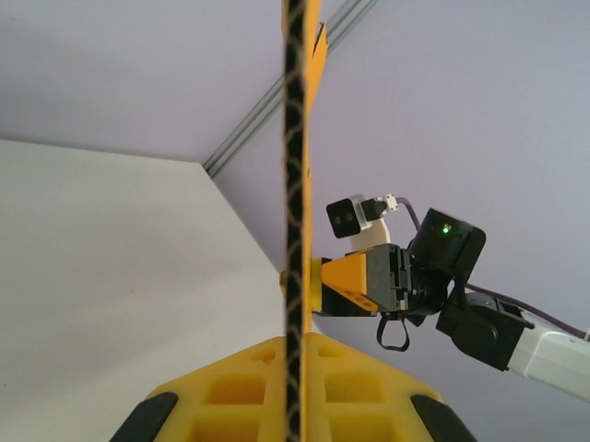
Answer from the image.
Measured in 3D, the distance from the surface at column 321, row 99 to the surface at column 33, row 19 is 0.562 m.
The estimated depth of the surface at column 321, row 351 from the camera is 0.082 m.
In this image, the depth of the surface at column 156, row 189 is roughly 0.663 m.
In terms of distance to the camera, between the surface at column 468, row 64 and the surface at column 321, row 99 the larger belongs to the surface at column 321, row 99.
